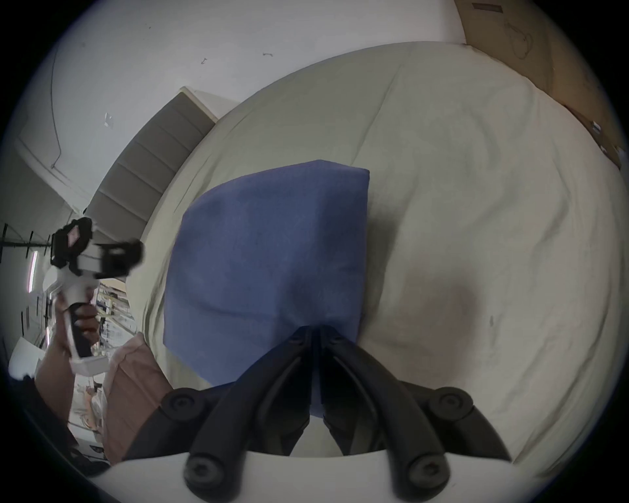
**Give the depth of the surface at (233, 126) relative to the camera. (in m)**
0.502 m

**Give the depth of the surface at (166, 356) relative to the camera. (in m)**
0.190 m

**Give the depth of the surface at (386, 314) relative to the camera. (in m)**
0.104 m

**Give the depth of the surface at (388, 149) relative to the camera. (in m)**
0.151 m

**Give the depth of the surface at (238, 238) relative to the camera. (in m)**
0.130 m

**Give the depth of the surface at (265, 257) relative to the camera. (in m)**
0.120 m

